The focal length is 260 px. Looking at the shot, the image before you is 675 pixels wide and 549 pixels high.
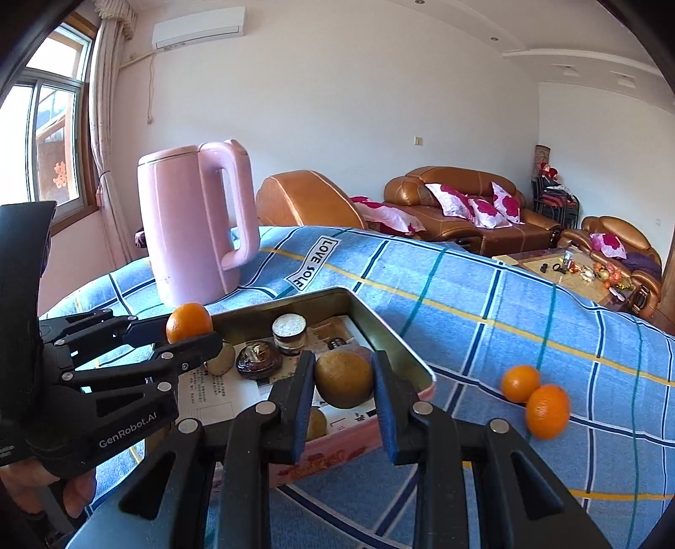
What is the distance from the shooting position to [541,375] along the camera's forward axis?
0.195m

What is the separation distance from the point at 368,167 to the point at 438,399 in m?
2.389

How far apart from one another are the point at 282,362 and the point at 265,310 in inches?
2.09

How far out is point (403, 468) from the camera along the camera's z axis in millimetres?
145

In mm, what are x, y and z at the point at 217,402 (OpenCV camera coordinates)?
(-105, 94, 187)

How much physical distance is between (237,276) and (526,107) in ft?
14.655

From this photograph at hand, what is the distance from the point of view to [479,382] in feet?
0.666

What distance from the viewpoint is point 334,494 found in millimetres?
130

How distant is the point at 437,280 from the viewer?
0.290 m

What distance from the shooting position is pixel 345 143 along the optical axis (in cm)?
204.8

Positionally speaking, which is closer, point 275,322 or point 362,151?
point 275,322

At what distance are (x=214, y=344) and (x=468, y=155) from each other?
3246 mm

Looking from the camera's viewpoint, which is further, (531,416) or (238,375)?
(238,375)

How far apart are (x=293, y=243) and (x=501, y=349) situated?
0.321 m

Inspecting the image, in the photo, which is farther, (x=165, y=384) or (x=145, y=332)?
(x=145, y=332)

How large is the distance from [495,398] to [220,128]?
2293mm

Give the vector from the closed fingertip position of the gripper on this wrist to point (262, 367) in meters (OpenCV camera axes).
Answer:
(-0.066, 0.027, 0.074)

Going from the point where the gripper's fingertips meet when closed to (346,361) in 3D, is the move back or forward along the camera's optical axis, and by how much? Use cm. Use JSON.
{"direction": "back", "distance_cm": 2.4}

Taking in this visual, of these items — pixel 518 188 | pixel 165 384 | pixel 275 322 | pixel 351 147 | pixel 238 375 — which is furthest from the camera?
pixel 518 188

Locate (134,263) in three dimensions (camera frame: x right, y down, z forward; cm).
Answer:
(-39.1, -5.3, 37.5)

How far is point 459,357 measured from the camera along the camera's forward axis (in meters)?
0.232

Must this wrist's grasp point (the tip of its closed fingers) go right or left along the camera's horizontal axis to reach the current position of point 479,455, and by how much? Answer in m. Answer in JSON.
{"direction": "right", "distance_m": 0.040}

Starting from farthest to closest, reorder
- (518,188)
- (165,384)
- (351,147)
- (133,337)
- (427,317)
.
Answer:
(518,188) → (351,147) → (427,317) → (133,337) → (165,384)

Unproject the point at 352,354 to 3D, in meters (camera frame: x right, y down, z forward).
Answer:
(0.005, 0.027, 0.109)

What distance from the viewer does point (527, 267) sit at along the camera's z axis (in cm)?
117.0

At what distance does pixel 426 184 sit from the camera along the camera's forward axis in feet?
7.022

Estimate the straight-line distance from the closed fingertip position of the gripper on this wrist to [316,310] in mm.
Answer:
145
